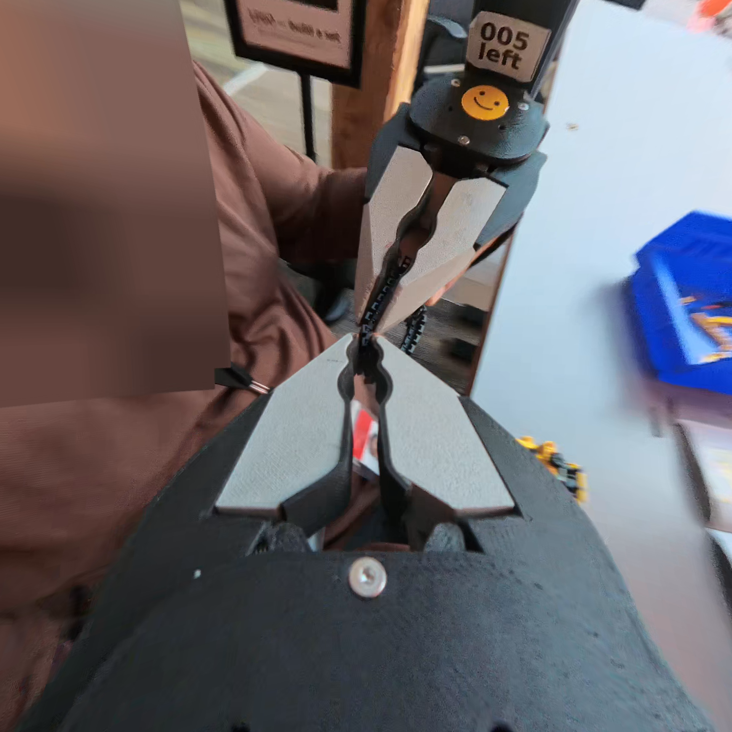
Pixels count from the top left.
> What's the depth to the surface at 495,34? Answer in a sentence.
Relative to the camera, the surface at 495,34 sits at a depth of 0.154 meters.
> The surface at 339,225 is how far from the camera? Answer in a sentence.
The camera depth at the surface at 339,225 is 0.412 meters.
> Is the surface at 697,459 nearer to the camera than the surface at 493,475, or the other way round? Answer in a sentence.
Weighing the surface at 493,475 against the surface at 697,459 for camera distance, the nearer is the surface at 493,475.
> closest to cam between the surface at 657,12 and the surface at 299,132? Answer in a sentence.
For the surface at 657,12 versus the surface at 299,132, closer to the camera is the surface at 299,132.
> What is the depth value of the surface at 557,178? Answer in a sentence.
The surface at 557,178 sits 0.582 meters from the camera.
